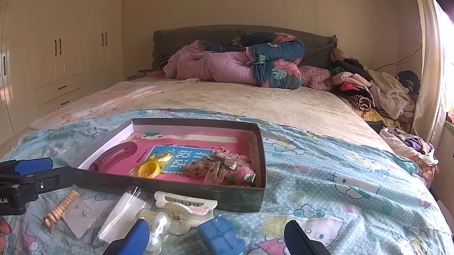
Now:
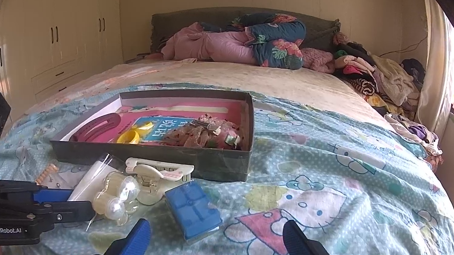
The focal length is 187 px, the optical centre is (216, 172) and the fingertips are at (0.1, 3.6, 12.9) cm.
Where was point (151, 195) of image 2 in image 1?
[181, 226]
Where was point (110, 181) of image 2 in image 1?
[145, 218]
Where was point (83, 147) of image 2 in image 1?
[106, 177]
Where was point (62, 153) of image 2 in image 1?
[82, 180]
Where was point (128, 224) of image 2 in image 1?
[163, 252]
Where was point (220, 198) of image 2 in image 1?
[241, 228]
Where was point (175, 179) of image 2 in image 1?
[203, 214]
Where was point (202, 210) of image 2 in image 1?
[231, 241]
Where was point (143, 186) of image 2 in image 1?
[173, 219]
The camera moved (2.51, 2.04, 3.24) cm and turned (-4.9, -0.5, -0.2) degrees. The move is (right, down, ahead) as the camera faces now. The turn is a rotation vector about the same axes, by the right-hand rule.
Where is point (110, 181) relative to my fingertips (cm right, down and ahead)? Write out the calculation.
Match in image 1: (145, 218)
Lens distortion: too large to triangulate
Depth by eye ≈ 14.8 cm
Right of the camera ≈ -9.5 cm
Down from the camera ≈ 0.8 cm
From the fingertips = (right, down, depth) - fingertips = (-9.5, 0.8, 14.8) - (0.1, 3.6, 12.9) = (-9.6, -2.8, 1.9) cm
Between the fingers? no
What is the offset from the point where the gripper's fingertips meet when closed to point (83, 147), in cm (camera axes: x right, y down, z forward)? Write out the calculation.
Match in image 1: (106, 177)
Lens distortion: too large to triangulate
Depth by eye ≈ 19.5 cm
Right of the camera ≈ -17.1 cm
Down from the camera ≈ -3.2 cm
From the fingertips = (right, down, depth) - fingertips = (-17.1, -3.2, 19.5) - (0.1, 3.6, 12.9) = (-17.2, -6.8, 6.6) cm
Between the fingers? no
